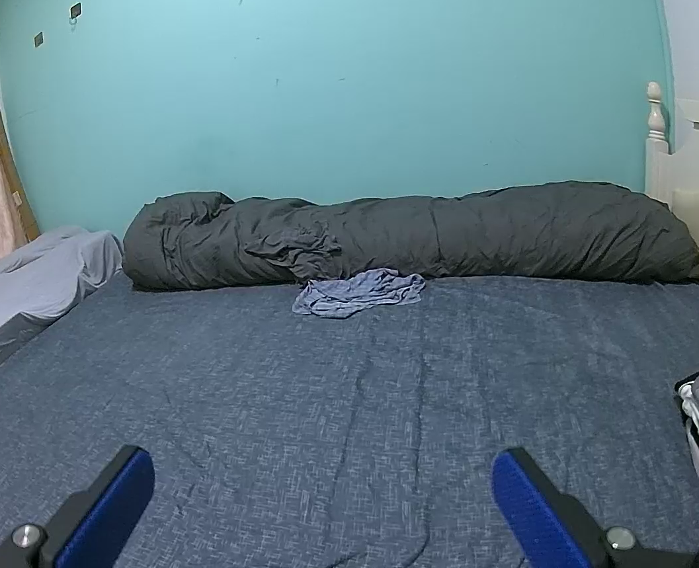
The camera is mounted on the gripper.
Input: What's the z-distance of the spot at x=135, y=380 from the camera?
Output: About 29.6 inches.
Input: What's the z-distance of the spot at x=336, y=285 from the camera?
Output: About 40.3 inches.
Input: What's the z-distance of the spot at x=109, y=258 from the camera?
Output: About 53.2 inches.
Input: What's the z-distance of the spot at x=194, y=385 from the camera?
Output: About 28.6 inches.
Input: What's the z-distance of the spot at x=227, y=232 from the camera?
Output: About 43.6 inches.
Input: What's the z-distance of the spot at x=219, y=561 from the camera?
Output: About 15.6 inches.
